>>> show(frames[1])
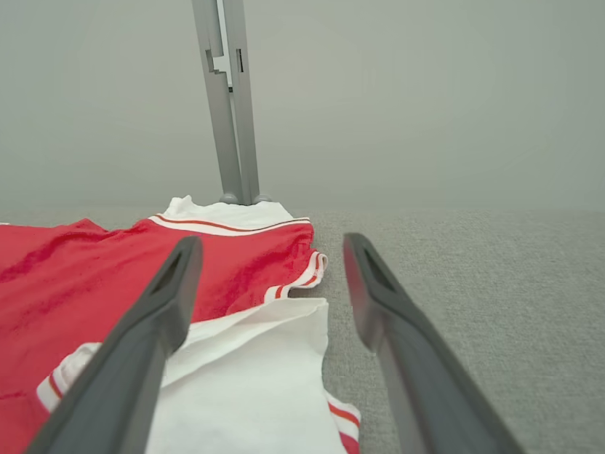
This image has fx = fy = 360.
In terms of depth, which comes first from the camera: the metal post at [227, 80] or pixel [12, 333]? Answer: In this photo, of the metal post at [227, 80] and pixel [12, 333], the one closer to the camera is pixel [12, 333].
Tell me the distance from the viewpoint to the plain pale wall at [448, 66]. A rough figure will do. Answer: The estimated depth of the plain pale wall at [448, 66] from the camera is 56 centimeters.
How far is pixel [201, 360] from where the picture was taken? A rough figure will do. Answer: From the viewpoint of this photo, pixel [201, 360] is 17 centimeters away.
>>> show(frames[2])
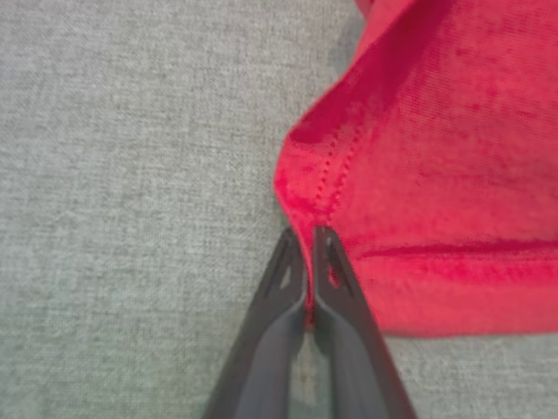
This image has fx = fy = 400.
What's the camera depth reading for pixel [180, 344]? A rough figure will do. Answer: In camera coordinates, pixel [180, 344] has a depth of 9 centimeters.
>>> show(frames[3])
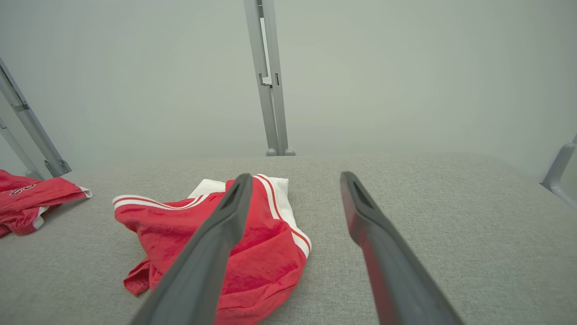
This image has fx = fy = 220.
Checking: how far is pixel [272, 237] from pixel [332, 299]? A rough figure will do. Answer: From pixel [272, 237] to pixel [332, 299] it is 9 centimeters.
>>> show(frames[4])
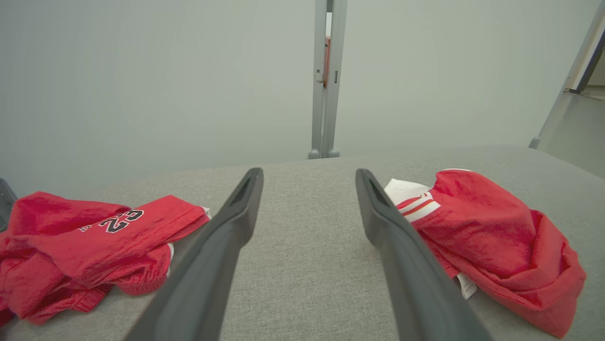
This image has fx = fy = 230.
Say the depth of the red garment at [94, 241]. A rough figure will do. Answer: Along the camera's viewing axis, the red garment at [94, 241] is 21 centimeters out.
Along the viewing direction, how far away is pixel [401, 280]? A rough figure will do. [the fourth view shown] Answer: Pixel [401, 280] has a depth from the camera of 6 centimeters.
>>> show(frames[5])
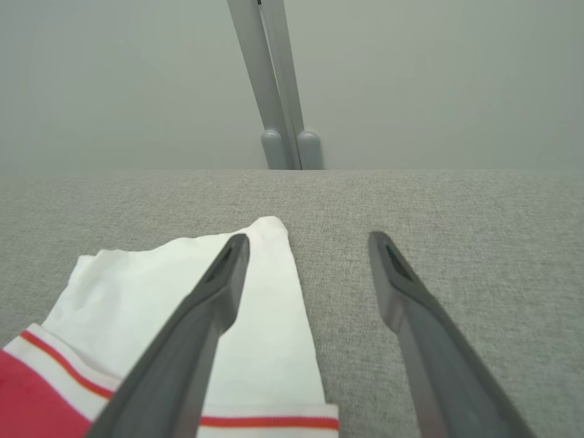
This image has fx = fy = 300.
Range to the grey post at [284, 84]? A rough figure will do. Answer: The grey post at [284, 84] appears at a camera distance of 46 centimeters.
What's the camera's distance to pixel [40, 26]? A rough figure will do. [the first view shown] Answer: Along the camera's viewing axis, pixel [40, 26] is 56 centimeters out.
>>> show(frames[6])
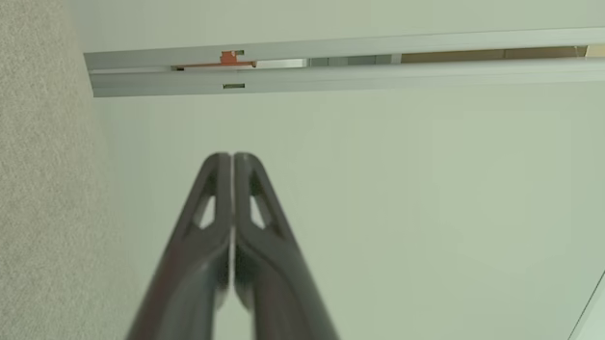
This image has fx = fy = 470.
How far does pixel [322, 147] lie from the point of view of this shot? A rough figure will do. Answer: Pixel [322, 147] has a depth from the camera of 84 centimeters.
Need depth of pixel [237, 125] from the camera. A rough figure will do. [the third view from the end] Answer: Looking through the camera, pixel [237, 125] is about 71 centimeters away.
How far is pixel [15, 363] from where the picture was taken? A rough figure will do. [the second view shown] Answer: The z-distance from the camera to pixel [15, 363] is 8 centimeters.
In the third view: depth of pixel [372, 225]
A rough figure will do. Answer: Pixel [372, 225] sits 8 centimeters from the camera.
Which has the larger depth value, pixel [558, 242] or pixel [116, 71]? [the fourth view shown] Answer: Measured from the camera, the farther of pixel [558, 242] and pixel [116, 71] is pixel [116, 71].
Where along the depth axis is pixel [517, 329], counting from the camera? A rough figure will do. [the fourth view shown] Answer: Pixel [517, 329] is at a depth of 20 centimeters.
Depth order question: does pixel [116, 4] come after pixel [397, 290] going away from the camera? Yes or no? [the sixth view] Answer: No
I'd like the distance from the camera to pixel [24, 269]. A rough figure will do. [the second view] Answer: Pixel [24, 269] lies at roughly 9 centimeters from the camera.
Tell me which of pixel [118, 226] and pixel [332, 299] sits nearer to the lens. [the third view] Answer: Of pixel [118, 226] and pixel [332, 299], the one in front from the camera's view is pixel [332, 299].
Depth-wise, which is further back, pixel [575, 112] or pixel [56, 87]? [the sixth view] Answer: In terms of distance to the camera, between pixel [575, 112] and pixel [56, 87] the larger belongs to pixel [575, 112].
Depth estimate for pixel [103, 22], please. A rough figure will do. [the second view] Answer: Pixel [103, 22] has a depth from the camera of 12 centimeters.
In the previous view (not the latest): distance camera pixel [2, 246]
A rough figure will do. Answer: The depth of pixel [2, 246] is 24 centimeters.
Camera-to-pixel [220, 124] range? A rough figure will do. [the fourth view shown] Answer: The camera sees pixel [220, 124] at a depth of 70 centimeters.
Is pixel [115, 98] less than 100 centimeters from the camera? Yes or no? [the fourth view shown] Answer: Yes
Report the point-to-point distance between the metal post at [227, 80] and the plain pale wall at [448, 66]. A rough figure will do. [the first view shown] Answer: The plain pale wall at [448, 66] lies at a distance from the metal post at [227, 80] of about 35 centimeters.
